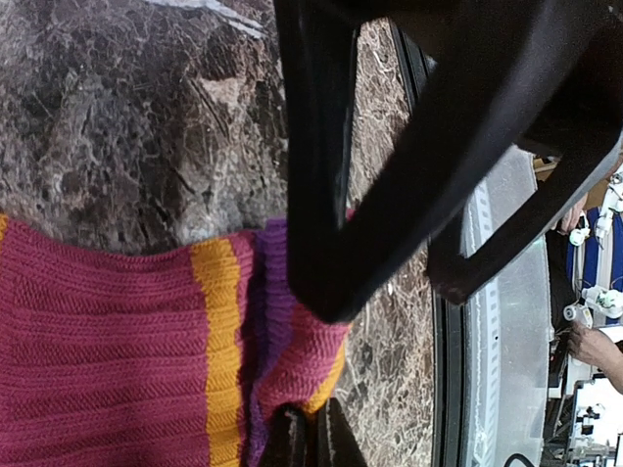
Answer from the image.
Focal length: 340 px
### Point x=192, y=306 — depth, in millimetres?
About 81 millimetres from the camera.

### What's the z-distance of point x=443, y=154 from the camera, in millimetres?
Point x=443, y=154 sits about 41 millimetres away.

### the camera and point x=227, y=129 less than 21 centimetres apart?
Yes.

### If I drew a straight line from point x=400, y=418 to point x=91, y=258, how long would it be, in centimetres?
About 14.7 centimetres apart.

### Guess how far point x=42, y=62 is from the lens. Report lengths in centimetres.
Estimated at 6.1 centimetres.

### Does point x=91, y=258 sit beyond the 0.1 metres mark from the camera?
No.

